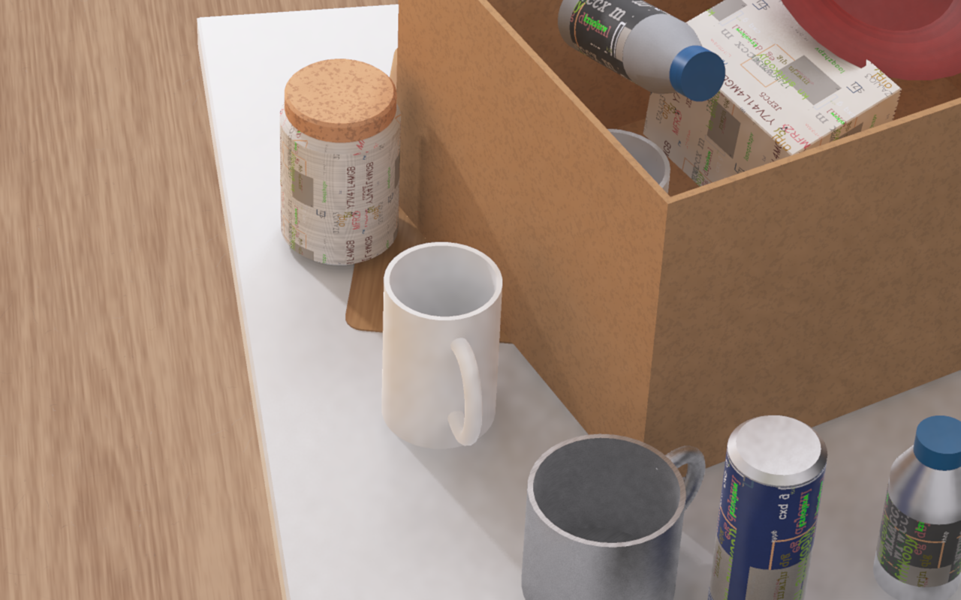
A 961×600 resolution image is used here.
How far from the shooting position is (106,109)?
3472mm

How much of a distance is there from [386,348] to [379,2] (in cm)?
196.4

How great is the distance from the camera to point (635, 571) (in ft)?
5.274

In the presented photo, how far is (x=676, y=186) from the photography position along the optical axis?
1.933m

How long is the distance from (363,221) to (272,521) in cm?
22.0

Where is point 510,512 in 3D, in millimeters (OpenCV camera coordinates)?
(18, 123, 1712)

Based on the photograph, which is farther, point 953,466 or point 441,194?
point 441,194

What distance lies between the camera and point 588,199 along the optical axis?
1.662 meters

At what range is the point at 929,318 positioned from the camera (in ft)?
5.791

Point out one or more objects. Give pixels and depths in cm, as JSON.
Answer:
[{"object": "mug", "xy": [607, 509], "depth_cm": 169.0}]

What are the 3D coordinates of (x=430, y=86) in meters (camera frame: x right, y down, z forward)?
(-0.030, -0.130, 1.809)

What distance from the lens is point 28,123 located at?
3.447 m

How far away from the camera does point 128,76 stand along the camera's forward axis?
3.520 m

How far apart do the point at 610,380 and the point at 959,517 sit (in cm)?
21.7

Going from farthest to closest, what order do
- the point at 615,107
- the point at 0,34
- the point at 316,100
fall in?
the point at 0,34, the point at 615,107, the point at 316,100

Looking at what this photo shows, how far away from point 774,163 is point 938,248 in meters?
0.166

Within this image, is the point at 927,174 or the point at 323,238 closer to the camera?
the point at 927,174

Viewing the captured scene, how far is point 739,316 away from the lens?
1670 mm
